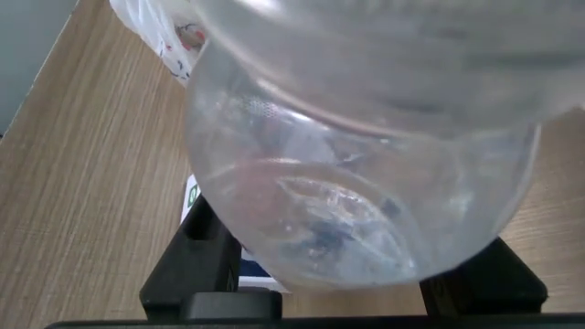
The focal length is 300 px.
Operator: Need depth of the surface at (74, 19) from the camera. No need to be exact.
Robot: about 28 cm
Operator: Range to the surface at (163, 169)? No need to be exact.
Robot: about 27 cm
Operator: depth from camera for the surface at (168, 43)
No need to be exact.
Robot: about 26 cm
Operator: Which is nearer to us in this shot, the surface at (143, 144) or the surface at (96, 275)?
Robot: the surface at (96, 275)
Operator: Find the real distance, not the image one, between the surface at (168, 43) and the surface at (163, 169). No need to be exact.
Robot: about 11 cm
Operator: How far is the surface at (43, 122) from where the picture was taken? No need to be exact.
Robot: about 23 cm
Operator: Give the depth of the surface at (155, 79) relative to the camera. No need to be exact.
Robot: about 30 cm
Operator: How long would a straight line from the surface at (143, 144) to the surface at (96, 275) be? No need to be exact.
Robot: about 11 cm
